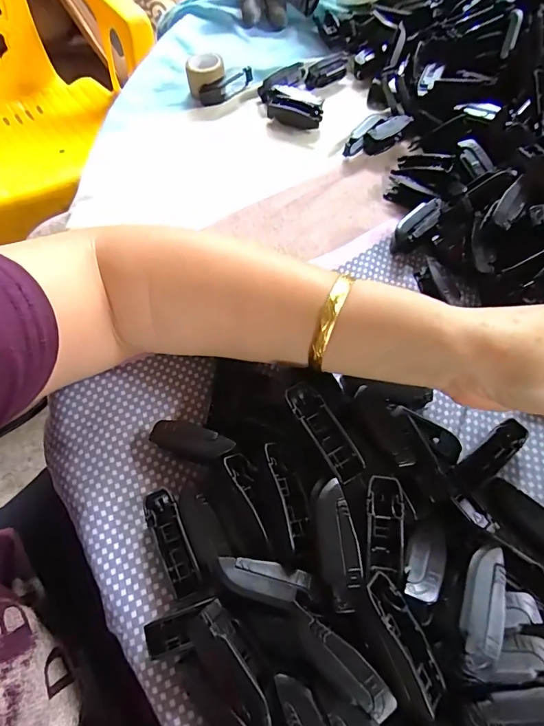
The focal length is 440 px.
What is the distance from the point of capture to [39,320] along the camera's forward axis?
0.692 feet

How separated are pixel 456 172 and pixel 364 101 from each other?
0.14 metres

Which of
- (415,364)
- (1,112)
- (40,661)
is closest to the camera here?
(415,364)

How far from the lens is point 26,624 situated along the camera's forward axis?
237 mm

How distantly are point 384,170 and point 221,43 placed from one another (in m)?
0.25

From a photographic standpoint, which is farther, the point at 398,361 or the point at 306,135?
the point at 306,135

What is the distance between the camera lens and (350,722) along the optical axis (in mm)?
178

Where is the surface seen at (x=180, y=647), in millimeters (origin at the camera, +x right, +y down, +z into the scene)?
(-43, 134, 206)

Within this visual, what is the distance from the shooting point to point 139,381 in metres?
0.28

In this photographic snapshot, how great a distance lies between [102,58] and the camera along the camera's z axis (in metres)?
1.85

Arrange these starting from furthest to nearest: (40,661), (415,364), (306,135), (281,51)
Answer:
(281,51) > (306,135) > (40,661) > (415,364)

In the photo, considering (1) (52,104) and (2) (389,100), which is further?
(1) (52,104)

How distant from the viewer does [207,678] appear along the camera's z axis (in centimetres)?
19.9

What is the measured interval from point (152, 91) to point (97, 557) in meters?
0.42

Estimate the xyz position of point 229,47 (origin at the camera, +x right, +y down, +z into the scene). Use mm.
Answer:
(-45, -332, 462)

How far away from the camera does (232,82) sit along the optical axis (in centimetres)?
41.3

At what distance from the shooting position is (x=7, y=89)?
1.12 m

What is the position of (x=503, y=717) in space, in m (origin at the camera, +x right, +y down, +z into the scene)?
(0.096, 0.147, 0.182)

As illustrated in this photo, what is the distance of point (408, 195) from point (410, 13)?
21.2 cm

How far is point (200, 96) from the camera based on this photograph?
409 mm

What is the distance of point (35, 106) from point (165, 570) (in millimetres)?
1300

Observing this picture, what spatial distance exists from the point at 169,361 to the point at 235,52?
363 mm

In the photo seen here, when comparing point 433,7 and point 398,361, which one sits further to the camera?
point 433,7
